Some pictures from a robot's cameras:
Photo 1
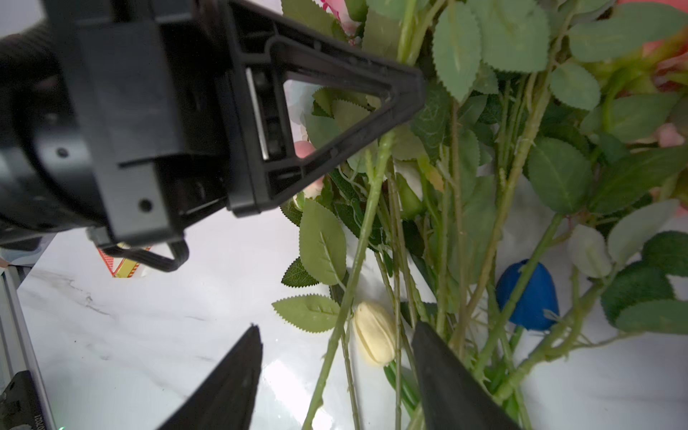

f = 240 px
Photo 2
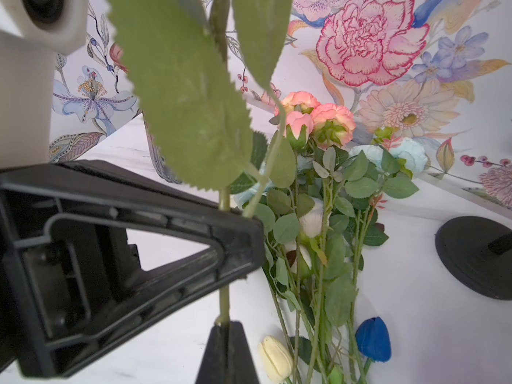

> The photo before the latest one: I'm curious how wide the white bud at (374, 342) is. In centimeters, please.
3.0 centimetres
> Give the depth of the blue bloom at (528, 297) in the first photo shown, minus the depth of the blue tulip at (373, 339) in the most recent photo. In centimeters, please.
-12.0 centimetres
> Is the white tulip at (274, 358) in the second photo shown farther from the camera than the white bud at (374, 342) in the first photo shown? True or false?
true
